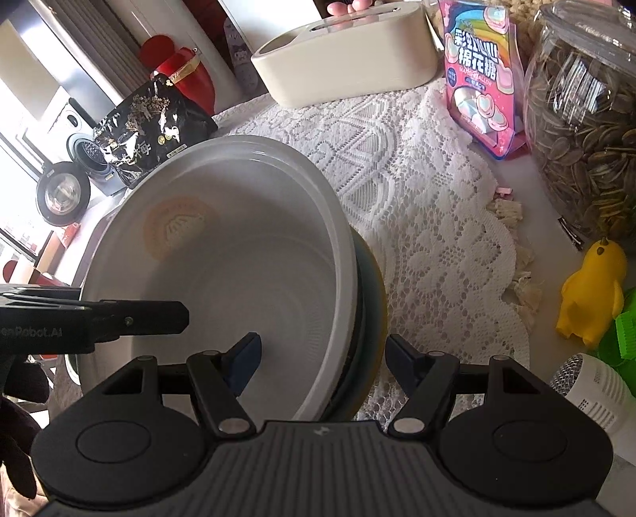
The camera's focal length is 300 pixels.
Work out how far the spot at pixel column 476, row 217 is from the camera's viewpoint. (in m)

roughly 0.194m

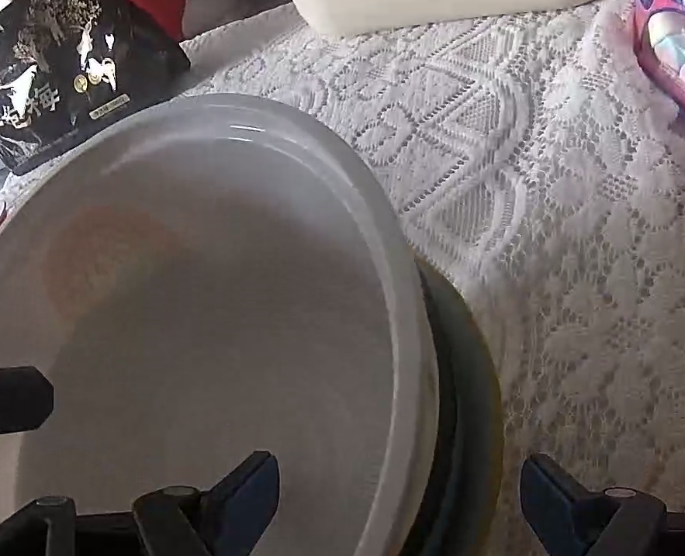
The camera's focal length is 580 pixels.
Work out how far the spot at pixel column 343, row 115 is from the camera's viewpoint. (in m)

roughly 0.350m

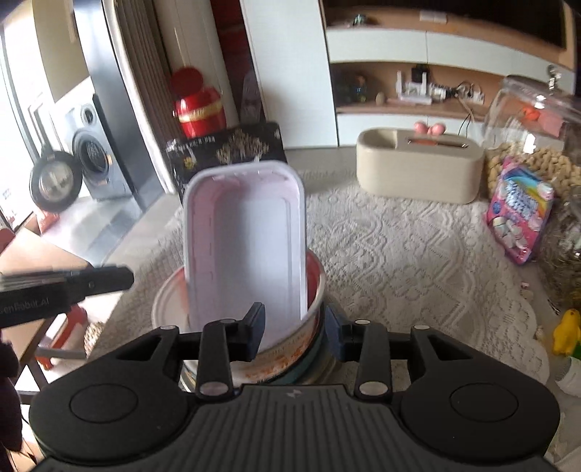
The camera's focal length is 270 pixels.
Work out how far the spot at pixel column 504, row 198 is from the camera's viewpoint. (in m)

roughly 0.341m

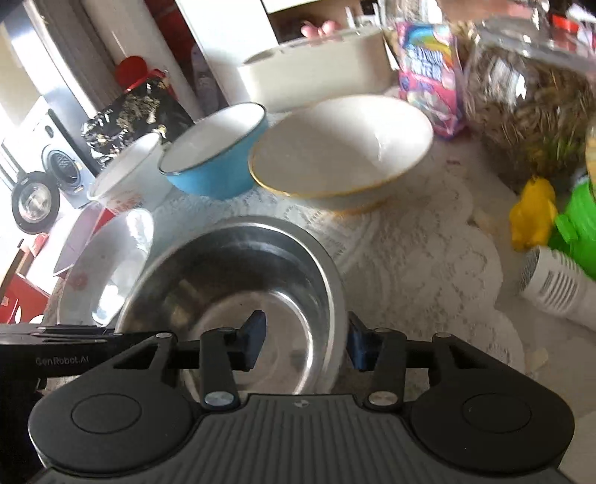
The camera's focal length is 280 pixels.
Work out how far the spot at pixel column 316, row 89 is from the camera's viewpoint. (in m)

roughly 0.381m

